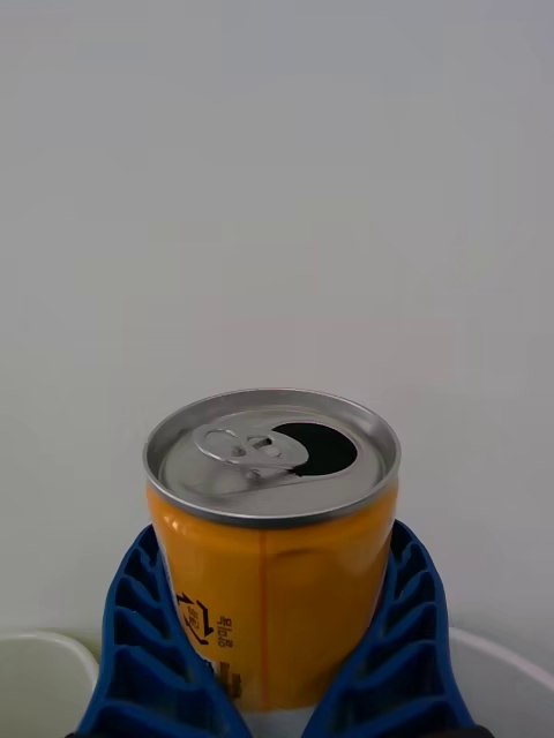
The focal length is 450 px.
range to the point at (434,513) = 210 millimeters
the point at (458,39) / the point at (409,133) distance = 37 millimeters
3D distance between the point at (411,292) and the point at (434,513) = 103 millimeters
